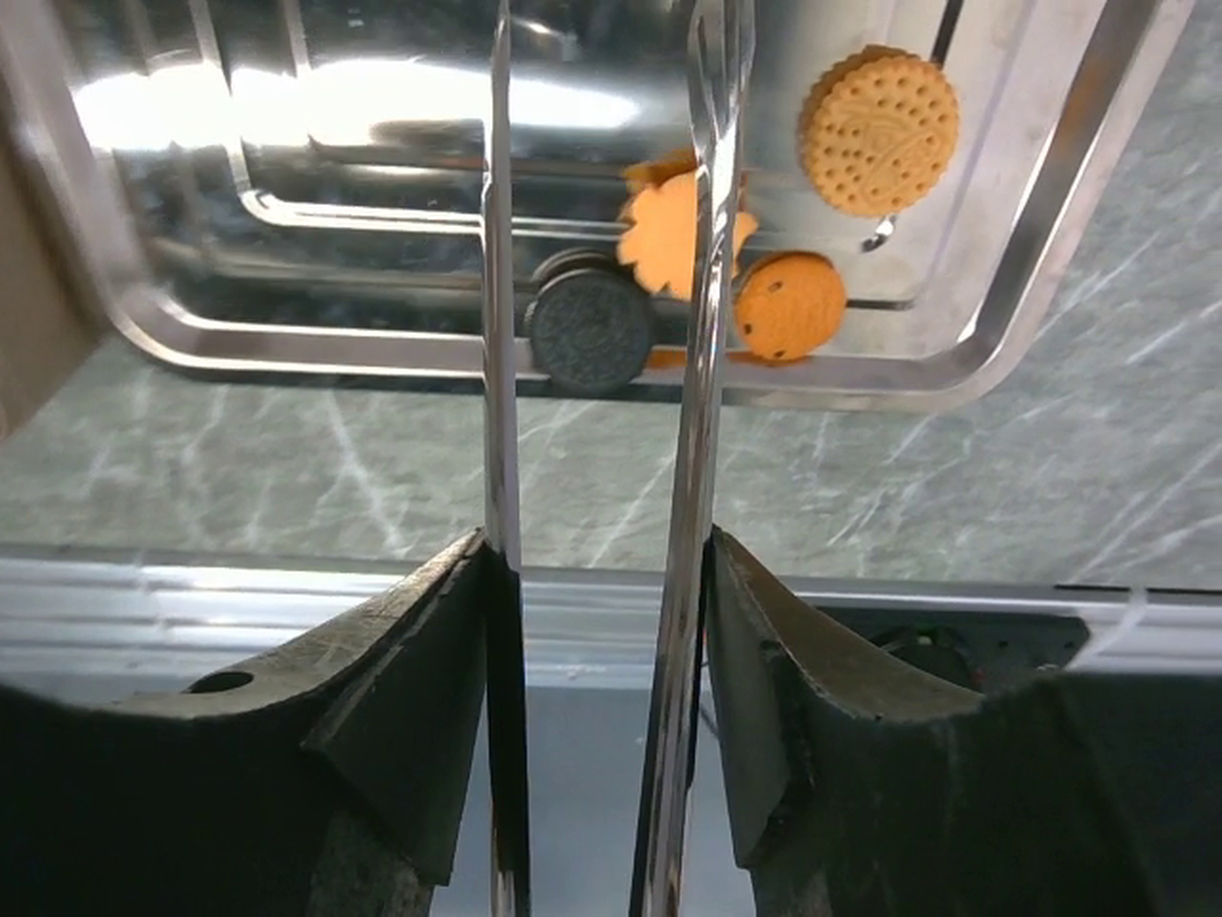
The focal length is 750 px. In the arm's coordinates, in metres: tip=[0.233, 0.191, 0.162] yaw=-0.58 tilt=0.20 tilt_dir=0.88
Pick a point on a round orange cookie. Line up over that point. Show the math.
Round orange cookie: pixel (791, 304)
Spot straight below the gripper: (605, 243)
Offset right in the picture: about 0.068 m
Offset up in the picture: about -0.021 m
Picture right, in the arm's axes = (cos(yaw), sin(yaw)) = (cos(-0.58), sin(-0.58)) = (0.836, -0.548)
Picture up, in the arm's axes = (-sin(yaw), cos(yaw)) = (0.548, 0.836)
Move = offset right * picture right + offset up * picture up = 0.068 * (0.836, -0.548) + (-0.021) * (0.548, 0.836) = (0.045, -0.055) m
Goal = tip + move = (0.233, 0.191) + (0.045, -0.055) = (0.278, 0.136) m
Distance to move = sqrt(0.045^2 + (-0.055)^2) = 0.071 m
Lined up already (within 0.02 m)? 0.071 >= 0.02, so no
